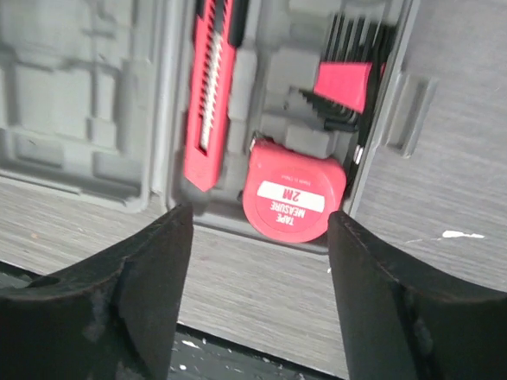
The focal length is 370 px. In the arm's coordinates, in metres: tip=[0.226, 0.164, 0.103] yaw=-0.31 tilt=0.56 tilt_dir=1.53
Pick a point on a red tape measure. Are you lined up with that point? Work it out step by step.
Red tape measure: at (294, 192)
Where the gripper would land: (281, 161)
Error right in the picture ≈ 0.008 m
Error up in the picture ≈ -0.018 m
Picture right, in the arm's axes = (cos(yaw), sin(yaw)) = (cos(-0.31), sin(-0.31)) = (0.952, -0.305)
Picture up, in the arm's axes = (-sin(yaw), cos(yaw)) = (0.305, 0.952)
Move = error right * picture right + error up * picture up = 0.008 * (0.952, -0.305) + (-0.018) * (0.305, 0.952) = (0.002, -0.020) m
Goal = tip + move = (0.226, 0.164) + (0.002, -0.020) = (0.228, 0.144) m
Length of the move = sqrt(0.002^2 + (-0.020)^2) = 0.02010 m
Lined up (within 0.02 m)? 0.02010 >= 0.02, so no
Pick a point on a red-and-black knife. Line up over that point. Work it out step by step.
Red-and-black knife: at (212, 79)
Where the gripper would land: (281, 161)
Error right in the picture ≈ -0.043 m
Error up in the picture ≈ 0.045 m
Picture right, in the arm's axes = (cos(yaw), sin(yaw)) = (cos(-0.31), sin(-0.31)) = (0.952, -0.305)
Picture up, in the arm's axes = (-sin(yaw), cos(yaw)) = (0.305, 0.952)
Move = error right * picture right + error up * picture up = -0.043 * (0.952, -0.305) + 0.045 * (0.305, 0.952) = (-0.027, 0.056) m
Goal = tip + move = (0.226, 0.164) + (-0.027, 0.056) = (0.199, 0.220) m
Length of the move = sqrt((-0.027)^2 + 0.056^2) = 0.062 m
Lined up already (within 0.02 m)? 0.062 >= 0.02, so no
